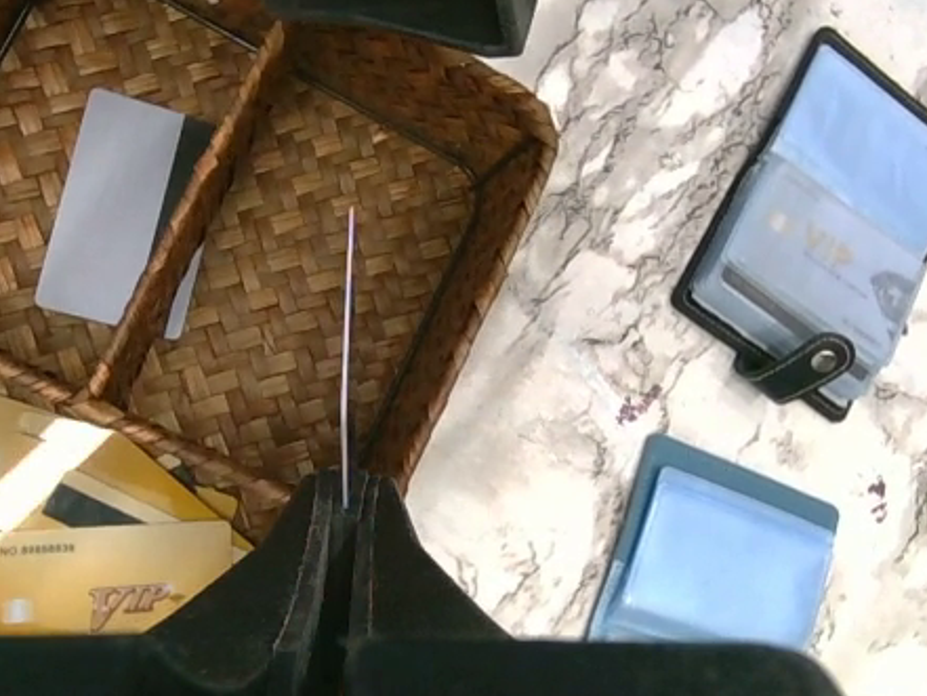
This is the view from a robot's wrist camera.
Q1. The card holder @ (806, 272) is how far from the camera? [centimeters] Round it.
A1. The card holder @ (806, 272) lies at roughly 36 centimeters from the camera.

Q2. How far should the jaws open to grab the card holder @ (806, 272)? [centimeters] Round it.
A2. A gripper closing on the card holder @ (806, 272) needs an opening of about 10 centimeters.

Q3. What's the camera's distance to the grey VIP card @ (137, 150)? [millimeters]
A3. The distance from the camera to the grey VIP card @ (137, 150) is 313 millimeters.

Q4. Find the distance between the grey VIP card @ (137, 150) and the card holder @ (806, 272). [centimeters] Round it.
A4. The straight-line distance between the grey VIP card @ (137, 150) and the card holder @ (806, 272) is 29 centimeters.

